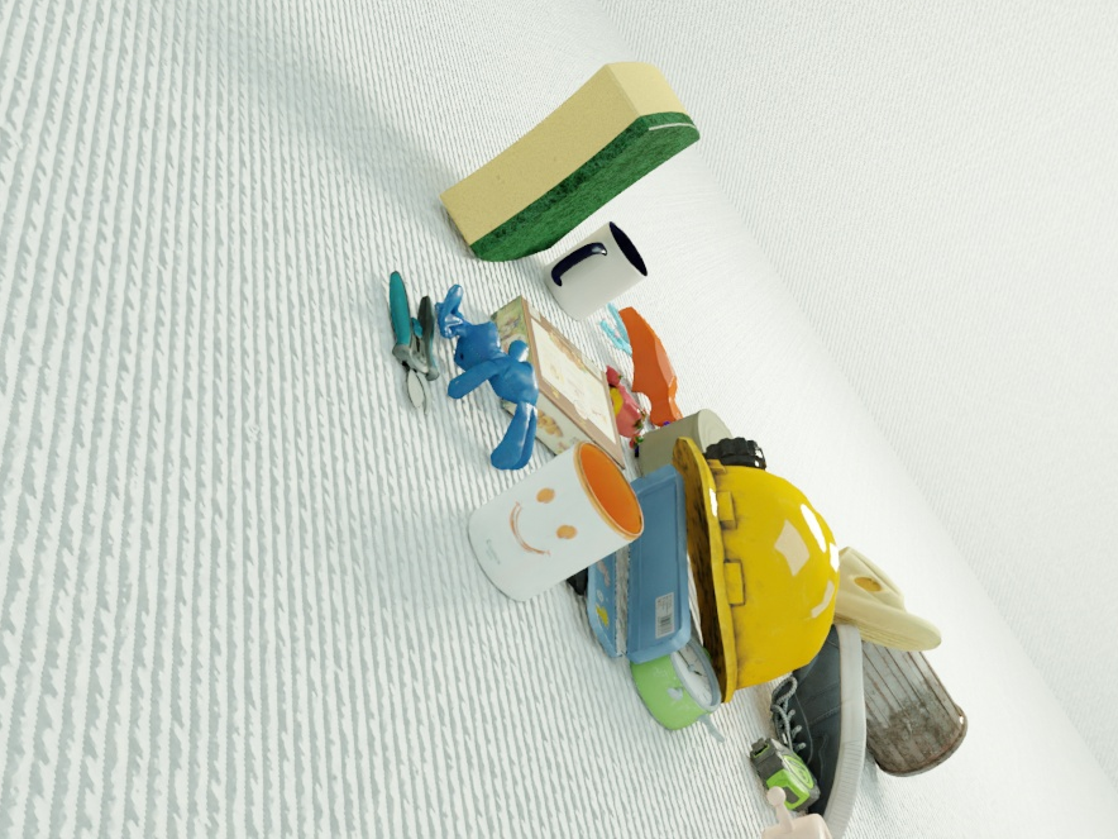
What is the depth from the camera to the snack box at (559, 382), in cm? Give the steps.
Edges: (498, 309), (624, 468)
True size across the view: about 19.6 cm
Apparent size = sqrt((624 - 498)^2 + (468 - 309)^2) = 203 px
Focal length: about 1160 px
Distance from the camera = focal length * true size / apparent size = 1160 * 19.6 / 203 = 112.0 cm
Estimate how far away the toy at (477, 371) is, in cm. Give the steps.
Edges: (458, 284), (501, 470)
True size across the view: about 16.1 cm
Apparent size = sqrt((501 - 458)^2 + (470 - 284)^2) = 191 px
Distance from the camera = focal length * true size / apparent size = 1160 * 16.1 / 191 = 97.8 cm
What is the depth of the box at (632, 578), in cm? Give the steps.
Edges: (635, 479), (647, 661)
True size across the view: about 15.8 cm
Apparent size = sqrt((647 - 635)^2 + (661 - 479)^2) = 182 px
Distance from the camera = focal length * true size / apparent size = 1160 * 15.8 / 182 = 100.7 cm
